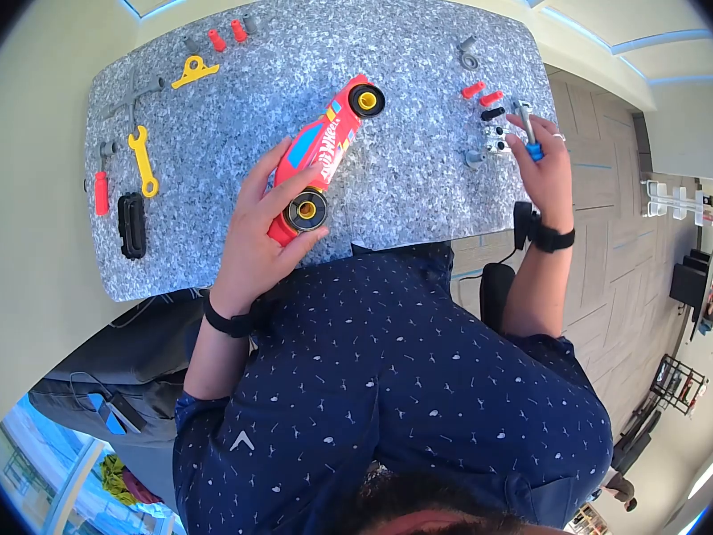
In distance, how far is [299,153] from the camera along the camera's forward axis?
0.917 ft

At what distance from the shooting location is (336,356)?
9.40 inches

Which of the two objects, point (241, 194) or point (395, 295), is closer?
point (241, 194)

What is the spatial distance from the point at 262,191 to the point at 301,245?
7.5cm

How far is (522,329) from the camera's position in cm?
36.8

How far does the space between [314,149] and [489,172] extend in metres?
0.33

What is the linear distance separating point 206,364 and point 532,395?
0.39m

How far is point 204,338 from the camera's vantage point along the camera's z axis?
0.32 m

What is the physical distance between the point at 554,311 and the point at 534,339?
0.175 feet

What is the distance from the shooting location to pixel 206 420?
0.27 metres

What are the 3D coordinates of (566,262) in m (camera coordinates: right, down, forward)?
(0.301, -0.007, 0.306)

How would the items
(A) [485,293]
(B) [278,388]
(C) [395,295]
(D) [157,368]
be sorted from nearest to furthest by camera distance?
(B) [278,388]
(C) [395,295]
(A) [485,293]
(D) [157,368]

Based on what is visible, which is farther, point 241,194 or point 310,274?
point 310,274

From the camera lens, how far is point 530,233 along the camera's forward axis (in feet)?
1.10

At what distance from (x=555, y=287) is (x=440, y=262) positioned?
0.826 feet

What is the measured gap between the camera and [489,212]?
0.45m

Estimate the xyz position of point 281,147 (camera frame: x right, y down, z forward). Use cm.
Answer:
(-8.4, -13.5, 27.9)

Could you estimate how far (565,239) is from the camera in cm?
29.1

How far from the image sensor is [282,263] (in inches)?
11.27

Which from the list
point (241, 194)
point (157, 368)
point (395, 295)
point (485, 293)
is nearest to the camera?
point (241, 194)

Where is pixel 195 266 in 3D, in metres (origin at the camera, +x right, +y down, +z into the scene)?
(-0.263, -0.002, 0.392)

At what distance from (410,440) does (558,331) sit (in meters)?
0.33

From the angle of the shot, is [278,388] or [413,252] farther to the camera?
[413,252]
